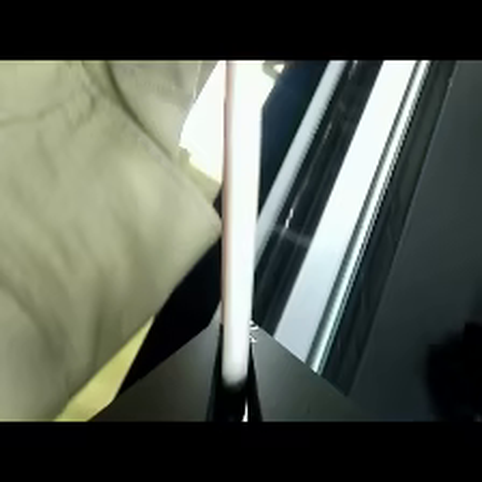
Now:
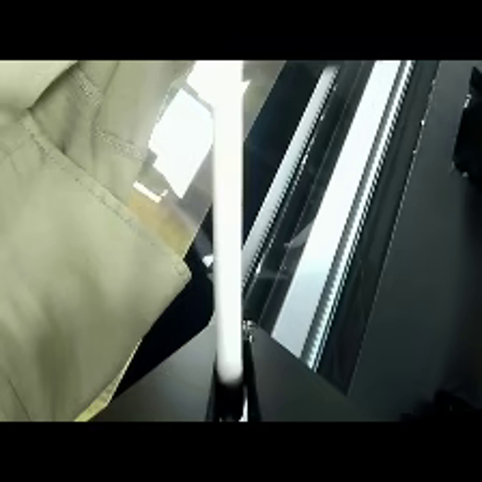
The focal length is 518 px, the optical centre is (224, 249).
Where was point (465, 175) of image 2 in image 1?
out of view
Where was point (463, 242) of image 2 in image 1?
out of view
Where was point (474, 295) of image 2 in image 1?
out of view
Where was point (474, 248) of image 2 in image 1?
out of view
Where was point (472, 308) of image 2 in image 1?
out of view
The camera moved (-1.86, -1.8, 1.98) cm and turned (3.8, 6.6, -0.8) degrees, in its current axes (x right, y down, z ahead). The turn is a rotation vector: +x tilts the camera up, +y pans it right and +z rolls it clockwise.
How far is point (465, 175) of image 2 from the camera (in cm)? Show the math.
Match in image 1: out of view, so can't triangulate
Estimated depth ~ 41.7 cm
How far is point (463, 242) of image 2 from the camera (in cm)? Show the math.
Match in image 1: out of view, so can't triangulate
Estimated depth ~ 40.0 cm
